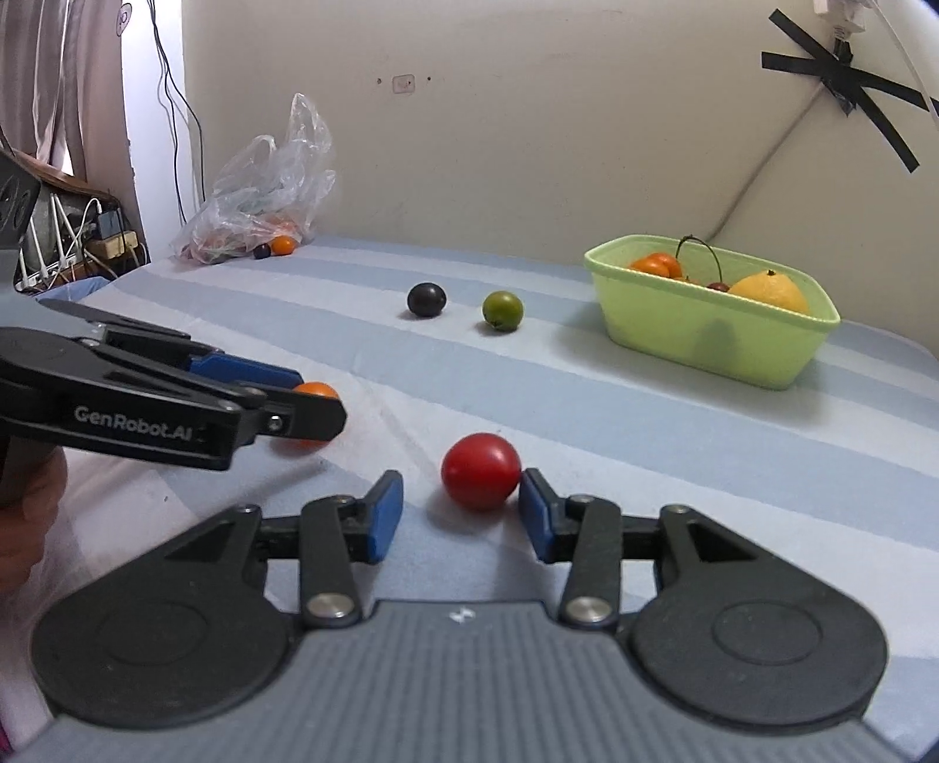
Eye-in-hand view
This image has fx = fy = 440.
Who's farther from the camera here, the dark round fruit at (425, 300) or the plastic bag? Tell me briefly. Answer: The more distant is the plastic bag.
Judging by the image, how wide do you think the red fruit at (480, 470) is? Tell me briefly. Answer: Approximately 2.4 cm.
